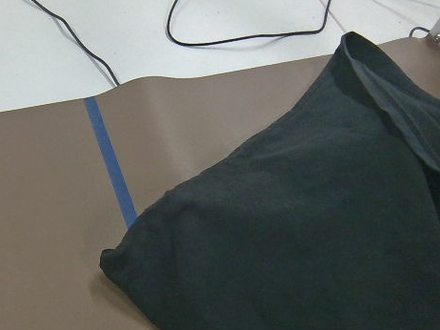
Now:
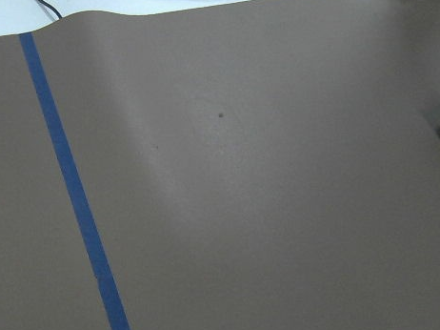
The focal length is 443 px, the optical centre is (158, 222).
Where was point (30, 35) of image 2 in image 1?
[94, 99]
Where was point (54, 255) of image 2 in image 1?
[123, 303]
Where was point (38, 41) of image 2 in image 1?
[101, 104]
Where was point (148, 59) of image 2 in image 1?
[199, 120]
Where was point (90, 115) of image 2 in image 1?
[149, 173]
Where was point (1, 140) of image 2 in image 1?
[72, 197]
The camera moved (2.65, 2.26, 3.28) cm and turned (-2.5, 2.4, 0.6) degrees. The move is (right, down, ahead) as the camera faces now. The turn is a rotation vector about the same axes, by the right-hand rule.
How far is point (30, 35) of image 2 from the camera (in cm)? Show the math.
In image 1: (94, 99)
Lens distortion: small
Corrected for the turn = (94, 99) rotated by (2.5, -2.4, -0.6) degrees = (73, 78)
Shift in x = 73 - 30 = 43 px
Pixels from centre = 73 - 158 = -85 px
Depth = (focal length * move right - pixels from centre * move ahead) / shift = (443 * 2.65 - (-85) * 3.28) / 43 = (1173.95 - (-278.8)) / 43 = 1452.75 / 43 = 33.8 cm
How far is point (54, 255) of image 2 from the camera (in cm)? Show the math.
In image 1: (123, 303)
Lens distortion: small
Corrected for the turn = (123, 303) rotated by (2.5, -2.4, -0.6) degrees = (105, 284)
Shift in x = 105 - 54 = 51 px
Pixels from centre = 105 - 158 = -53 px
Depth = (focal length * move right - pixels from centre * move ahead) / shift = (443 * 2.65 - (-53) * 3.28) / 51 = (1173.95 - (-173.84)) / 51 = 1347.79 / 51 = 26.4 cm
